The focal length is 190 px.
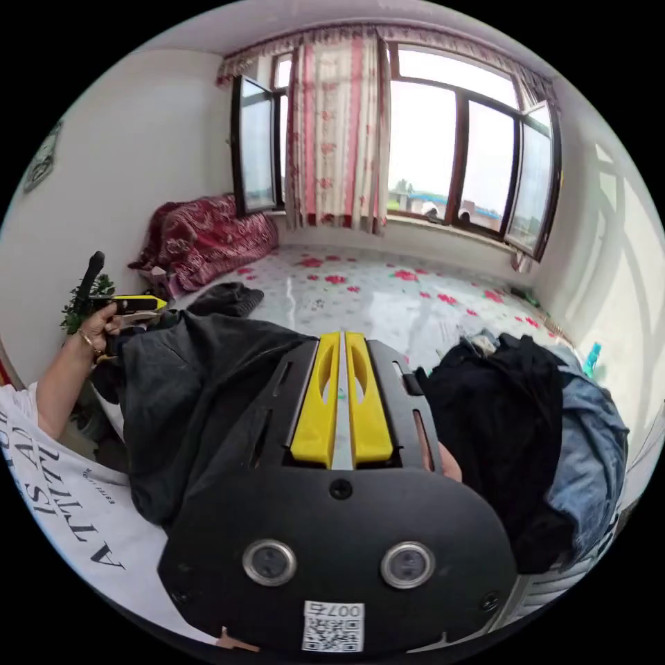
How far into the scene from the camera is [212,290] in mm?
1096

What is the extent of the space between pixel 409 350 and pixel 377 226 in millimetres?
1433

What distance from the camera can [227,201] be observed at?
4.791 ft

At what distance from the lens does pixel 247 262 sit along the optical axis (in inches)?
68.29

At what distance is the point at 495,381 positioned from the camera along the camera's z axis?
536 millimetres

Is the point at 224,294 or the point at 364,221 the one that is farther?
the point at 364,221

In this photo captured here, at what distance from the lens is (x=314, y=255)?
6.268 feet

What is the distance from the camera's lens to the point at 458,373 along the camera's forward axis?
0.696 metres

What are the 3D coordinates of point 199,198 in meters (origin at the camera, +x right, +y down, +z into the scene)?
(-1.365, -1.438, 1.378)

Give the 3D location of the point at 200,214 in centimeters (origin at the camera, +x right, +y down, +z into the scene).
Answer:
(-116.1, -109.7, 125.2)

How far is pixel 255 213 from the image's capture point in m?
1.757

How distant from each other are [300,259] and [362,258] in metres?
0.629

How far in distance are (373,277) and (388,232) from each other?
741 millimetres

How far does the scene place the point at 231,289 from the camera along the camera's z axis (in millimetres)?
1058

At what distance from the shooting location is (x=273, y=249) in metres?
2.097

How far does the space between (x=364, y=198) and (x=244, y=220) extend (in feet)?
4.050

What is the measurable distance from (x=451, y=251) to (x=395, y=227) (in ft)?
2.231

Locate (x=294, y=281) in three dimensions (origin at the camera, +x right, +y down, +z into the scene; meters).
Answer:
(-0.305, -0.454, 1.454)

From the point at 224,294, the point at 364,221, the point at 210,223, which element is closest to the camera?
the point at 224,294

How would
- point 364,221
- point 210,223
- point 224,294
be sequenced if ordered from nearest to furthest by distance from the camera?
point 224,294, point 210,223, point 364,221

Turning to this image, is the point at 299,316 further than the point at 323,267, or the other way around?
the point at 323,267

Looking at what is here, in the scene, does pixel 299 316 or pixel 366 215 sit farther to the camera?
pixel 366 215

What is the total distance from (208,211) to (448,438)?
7.345ft
